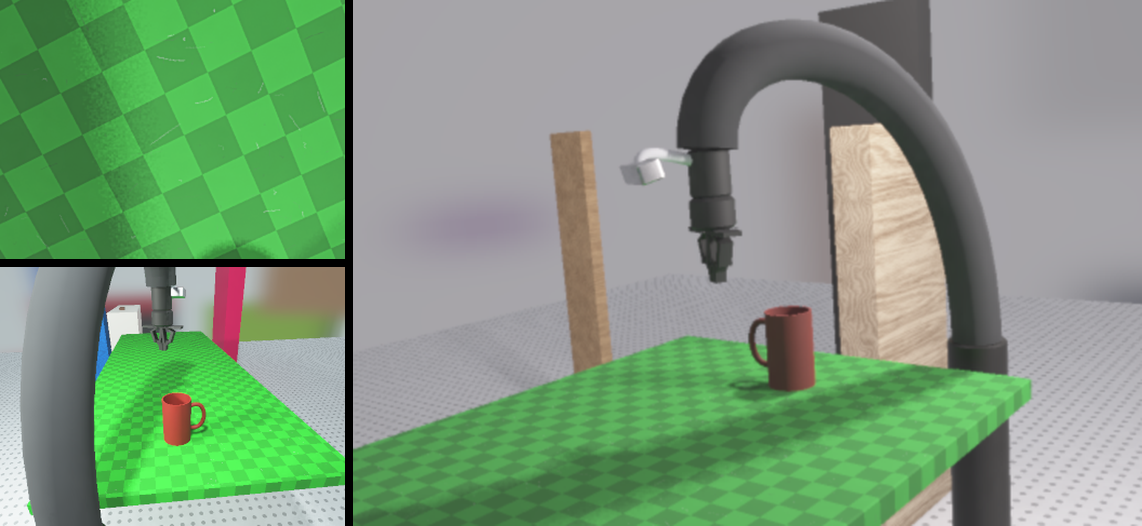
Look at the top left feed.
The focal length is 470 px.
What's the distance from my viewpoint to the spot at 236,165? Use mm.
317 mm

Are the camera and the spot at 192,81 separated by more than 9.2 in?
yes

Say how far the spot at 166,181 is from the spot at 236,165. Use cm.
4.7 cm

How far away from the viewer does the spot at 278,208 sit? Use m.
0.324 m

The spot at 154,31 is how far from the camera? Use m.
0.298 m

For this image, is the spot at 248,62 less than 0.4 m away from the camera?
yes

